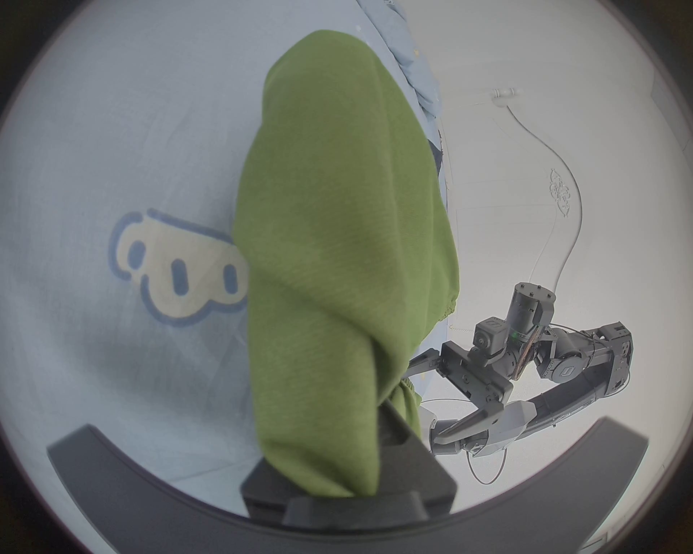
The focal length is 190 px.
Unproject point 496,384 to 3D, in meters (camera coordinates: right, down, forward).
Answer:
(0.149, 0.107, 0.139)

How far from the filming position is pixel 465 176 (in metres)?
0.731

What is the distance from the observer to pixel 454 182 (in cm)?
76.3

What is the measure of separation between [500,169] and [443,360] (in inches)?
36.80

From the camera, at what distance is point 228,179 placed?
64mm

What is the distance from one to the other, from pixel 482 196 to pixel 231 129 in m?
0.959

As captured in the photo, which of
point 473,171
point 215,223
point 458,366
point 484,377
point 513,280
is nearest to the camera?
point 215,223

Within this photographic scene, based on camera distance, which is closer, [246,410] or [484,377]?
[246,410]

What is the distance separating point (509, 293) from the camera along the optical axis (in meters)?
0.606

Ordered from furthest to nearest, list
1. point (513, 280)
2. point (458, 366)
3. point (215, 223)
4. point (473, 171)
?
point (473, 171) > point (513, 280) > point (458, 366) > point (215, 223)

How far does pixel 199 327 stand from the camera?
2.24 inches

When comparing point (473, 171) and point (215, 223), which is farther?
point (473, 171)

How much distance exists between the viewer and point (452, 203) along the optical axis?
0.765 meters

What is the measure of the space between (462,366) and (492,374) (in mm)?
39

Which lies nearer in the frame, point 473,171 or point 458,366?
point 458,366

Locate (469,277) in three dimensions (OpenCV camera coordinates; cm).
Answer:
(52.3, 0.2, 70.6)

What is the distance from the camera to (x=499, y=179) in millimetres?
636

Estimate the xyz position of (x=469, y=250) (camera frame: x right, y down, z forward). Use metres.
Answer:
(0.530, -0.117, 0.716)

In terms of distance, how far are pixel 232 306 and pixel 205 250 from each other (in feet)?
0.081

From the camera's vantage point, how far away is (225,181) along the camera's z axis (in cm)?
6.3

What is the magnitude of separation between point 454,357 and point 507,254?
703mm

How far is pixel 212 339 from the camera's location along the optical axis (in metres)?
0.061

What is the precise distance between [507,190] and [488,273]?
0.390m
